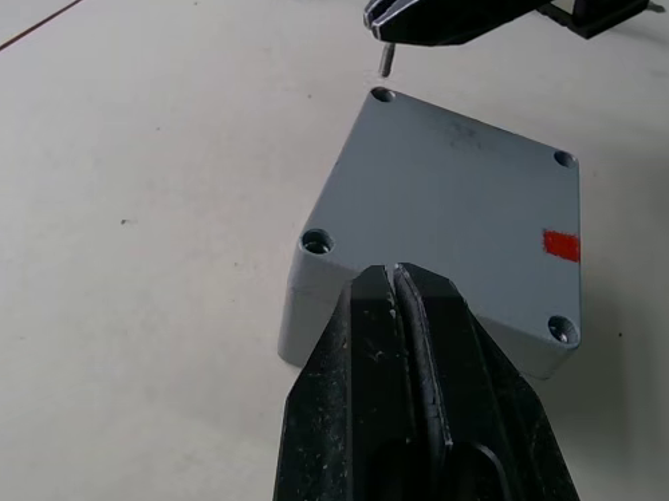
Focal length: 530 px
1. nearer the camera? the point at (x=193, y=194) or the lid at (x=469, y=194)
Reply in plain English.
It looks like the lid at (x=469, y=194) is nearer.
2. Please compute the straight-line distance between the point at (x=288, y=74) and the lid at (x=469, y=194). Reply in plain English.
approx 5.7 in
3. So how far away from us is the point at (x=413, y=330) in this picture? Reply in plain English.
I'd estimate 2.9 in.
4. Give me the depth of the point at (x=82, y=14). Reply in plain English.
The camera is 10.4 in from the point at (x=82, y=14).
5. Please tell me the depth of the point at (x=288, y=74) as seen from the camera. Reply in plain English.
Depth: 10.3 in.
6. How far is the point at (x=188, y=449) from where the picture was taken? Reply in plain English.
Roughly 5.7 in.
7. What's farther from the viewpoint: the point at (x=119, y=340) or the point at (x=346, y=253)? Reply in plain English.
The point at (x=119, y=340) is deeper.
